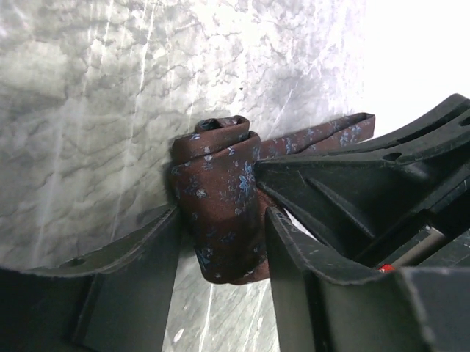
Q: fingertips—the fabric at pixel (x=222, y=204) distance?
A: Approximately 9 mm.
